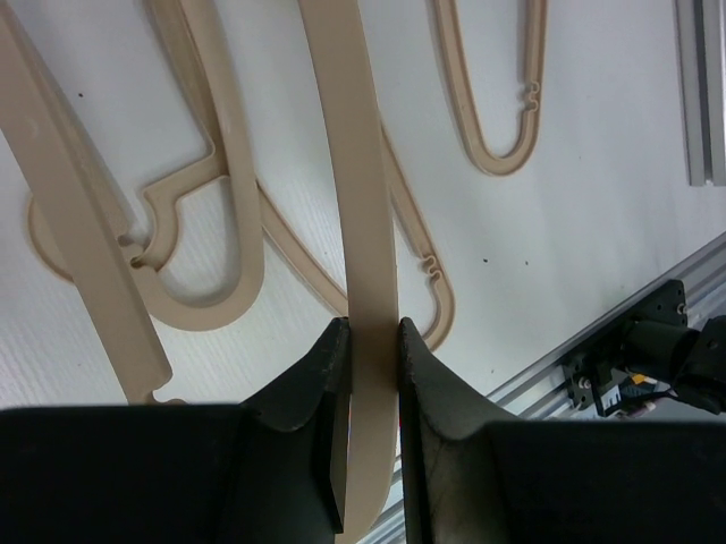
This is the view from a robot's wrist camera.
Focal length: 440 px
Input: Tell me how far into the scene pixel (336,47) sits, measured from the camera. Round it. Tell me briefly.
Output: Roughly 11 cm.
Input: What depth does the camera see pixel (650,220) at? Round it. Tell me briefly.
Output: Close to 49 cm.
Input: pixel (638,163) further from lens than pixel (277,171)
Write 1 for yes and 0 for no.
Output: 1
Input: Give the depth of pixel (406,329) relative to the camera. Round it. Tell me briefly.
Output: Approximately 13 cm.
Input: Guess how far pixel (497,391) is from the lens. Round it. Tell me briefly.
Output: The depth is 43 cm.
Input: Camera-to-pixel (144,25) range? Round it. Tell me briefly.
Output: Around 25 cm.
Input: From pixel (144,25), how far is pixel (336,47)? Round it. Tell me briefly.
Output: The distance is about 20 cm.
